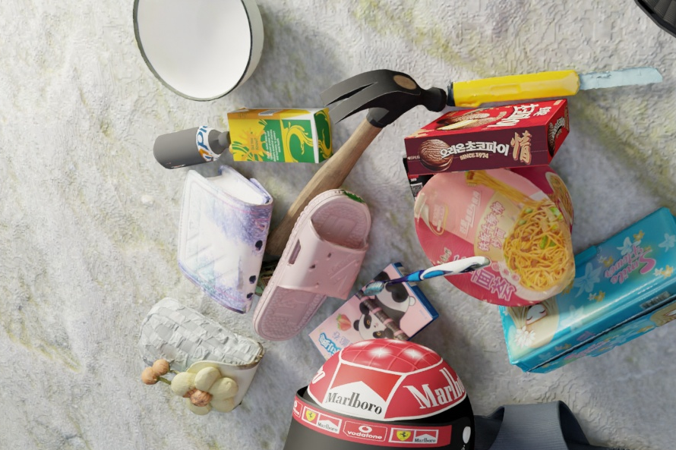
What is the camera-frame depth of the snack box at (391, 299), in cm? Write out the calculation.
Edge pixels: (323, 357), (418, 286)
True size across the view ~ 15.0 cm
Size in pixels = sqrt((418 - 323)**2 + (357 - 286)**2) = 119 px
Focal length ~ 700 px
Depth = focal length * true size / size in pixels = 700 * 15.0 / 119 = 88.2 cm
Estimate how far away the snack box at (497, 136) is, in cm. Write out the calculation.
Edge pixels: (405, 147), (569, 130)
True size across the view ~ 16.6 cm
Size in pixels = sqrt((569 - 405)**2 + (147 - 130)**2) = 165 px
Depth = focal length * true size / size in pixels = 700 * 16.6 / 165 = 70.4 cm
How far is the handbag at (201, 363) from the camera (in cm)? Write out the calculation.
Edge pixels: (141, 326), (251, 383)
True size across the view ~ 17.2 cm
Size in pixels = sqrt((251 - 141)**2 + (383 - 326)**2) = 124 px
Depth = focal length * true size / size in pixels = 700 * 17.2 / 124 = 97.1 cm
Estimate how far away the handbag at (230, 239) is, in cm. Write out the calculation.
Edge pixels: (235, 169), (211, 298)
True size across the view ~ 16.8 cm
Size in pixels = sqrt((235 - 211)**2 + (298 - 169)**2) = 131 px
Depth = focal length * true size / size in pixels = 700 * 16.8 / 131 = 89.8 cm
